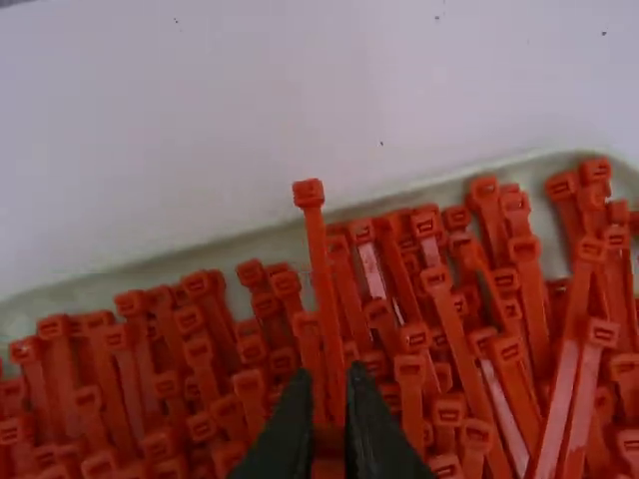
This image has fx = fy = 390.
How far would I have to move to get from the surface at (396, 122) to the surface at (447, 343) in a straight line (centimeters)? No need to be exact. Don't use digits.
nine centimetres

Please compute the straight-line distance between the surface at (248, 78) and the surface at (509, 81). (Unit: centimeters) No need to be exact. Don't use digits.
eleven centimetres

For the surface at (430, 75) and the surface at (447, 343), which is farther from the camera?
the surface at (430, 75)

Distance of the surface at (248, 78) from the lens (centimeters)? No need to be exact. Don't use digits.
seventeen centimetres

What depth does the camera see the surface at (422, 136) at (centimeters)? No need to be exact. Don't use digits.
sixteen centimetres

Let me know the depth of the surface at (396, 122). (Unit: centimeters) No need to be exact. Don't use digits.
sixteen centimetres

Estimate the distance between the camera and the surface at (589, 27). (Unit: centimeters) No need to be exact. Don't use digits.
seventeen centimetres

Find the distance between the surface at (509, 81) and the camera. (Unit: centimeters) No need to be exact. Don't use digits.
sixteen centimetres

